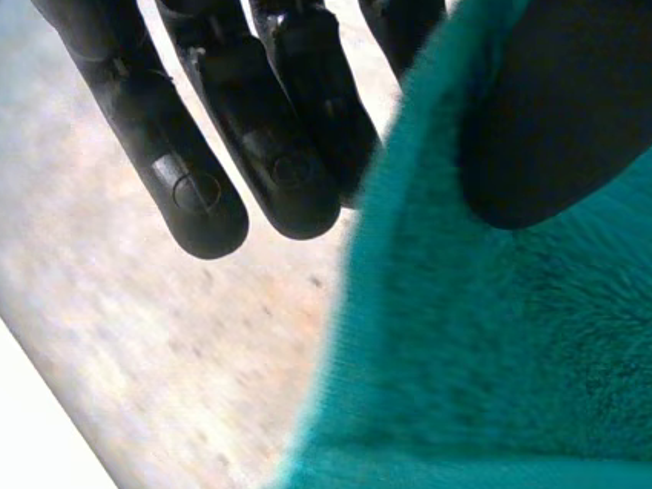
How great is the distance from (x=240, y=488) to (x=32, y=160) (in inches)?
24.80

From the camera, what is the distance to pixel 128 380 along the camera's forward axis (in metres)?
0.69

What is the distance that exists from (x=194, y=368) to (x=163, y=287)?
11.5cm

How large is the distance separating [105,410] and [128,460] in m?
0.07

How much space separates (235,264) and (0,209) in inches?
18.94

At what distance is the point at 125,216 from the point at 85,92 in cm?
26.4

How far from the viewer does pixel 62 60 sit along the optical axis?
992mm

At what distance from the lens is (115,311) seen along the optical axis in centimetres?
73.9

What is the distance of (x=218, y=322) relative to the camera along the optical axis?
2.141ft

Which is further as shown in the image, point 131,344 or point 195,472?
point 131,344

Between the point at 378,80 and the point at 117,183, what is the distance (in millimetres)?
385

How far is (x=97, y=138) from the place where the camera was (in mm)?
879

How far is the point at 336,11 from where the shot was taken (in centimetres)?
73.6

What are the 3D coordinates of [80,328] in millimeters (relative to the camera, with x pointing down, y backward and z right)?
(104, -761, -301)

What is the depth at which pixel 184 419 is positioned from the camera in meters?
0.63

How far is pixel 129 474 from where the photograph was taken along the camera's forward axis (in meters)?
0.64

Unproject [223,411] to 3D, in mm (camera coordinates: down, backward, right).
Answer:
(168, -612, -102)

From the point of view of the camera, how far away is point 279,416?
22.68 inches

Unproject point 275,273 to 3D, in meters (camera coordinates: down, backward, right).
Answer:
(0.031, -0.636, -0.052)
